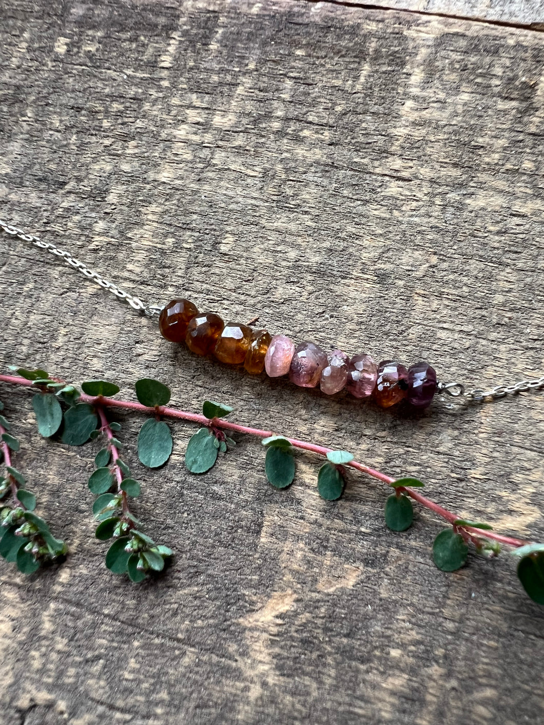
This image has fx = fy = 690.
* **camera-to-green leaf seen at x=154, y=443 distance:** 8.7cm.
* **range the amber faceted bead seen at x=390, y=384 to the purple gemstone bead seen at x=421, y=385:** 0.4cm.
* **the orange gemstone bead seen at x=257, y=352 z-depth:** 8.8cm.
* **camera-to-tourmaline bead strand distance:** 8.7cm.
